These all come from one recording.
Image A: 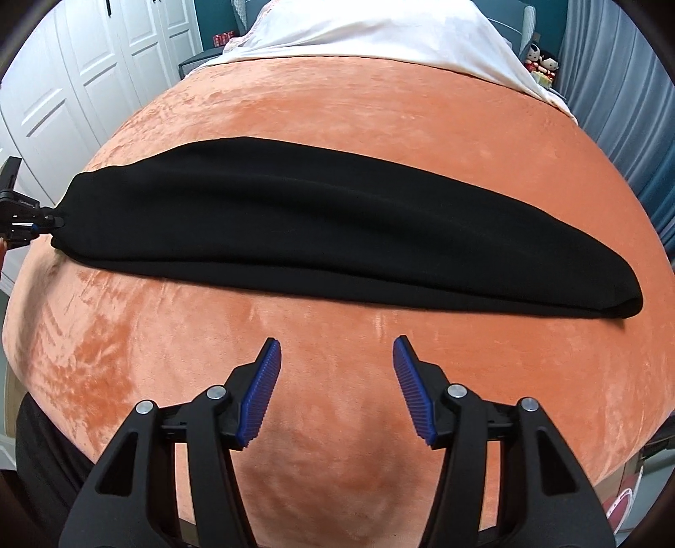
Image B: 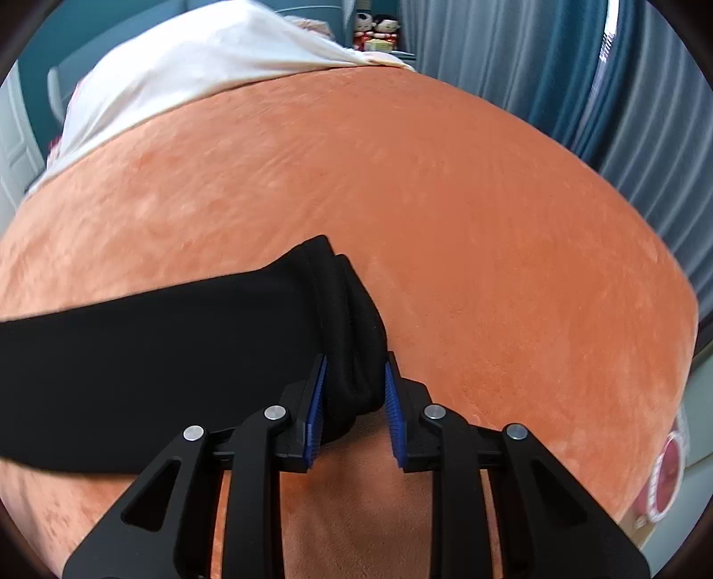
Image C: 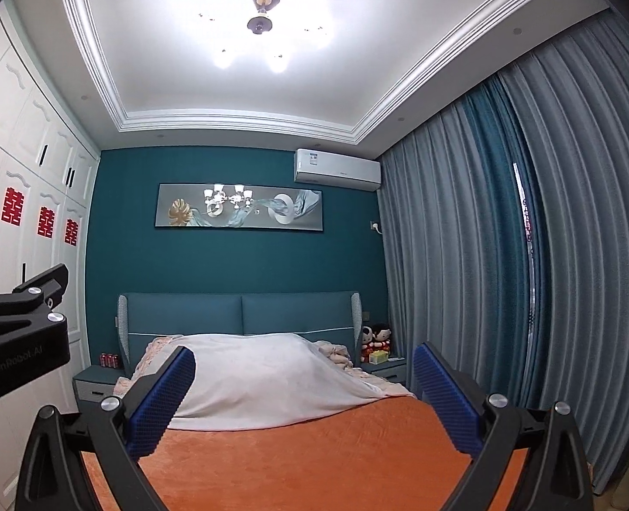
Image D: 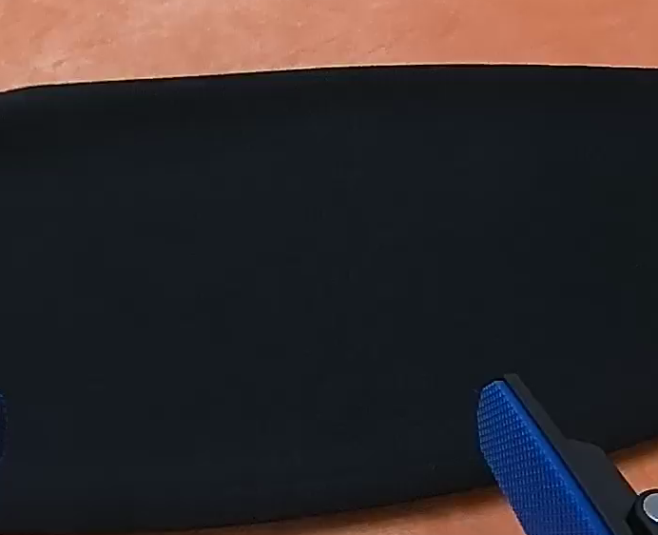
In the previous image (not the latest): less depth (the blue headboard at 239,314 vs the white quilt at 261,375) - The white quilt
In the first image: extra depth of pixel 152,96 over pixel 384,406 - 88 centimetres
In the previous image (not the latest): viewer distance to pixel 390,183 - 247 centimetres
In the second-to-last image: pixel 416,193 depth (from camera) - 210 centimetres
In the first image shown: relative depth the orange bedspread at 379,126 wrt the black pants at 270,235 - 14 centimetres
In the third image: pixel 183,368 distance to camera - 10 centimetres
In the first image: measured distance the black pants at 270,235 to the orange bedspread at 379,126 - 29 centimetres
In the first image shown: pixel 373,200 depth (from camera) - 25 centimetres
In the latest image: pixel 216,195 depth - 23 centimetres
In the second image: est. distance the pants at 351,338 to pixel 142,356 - 14 centimetres
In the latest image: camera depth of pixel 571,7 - 30 centimetres
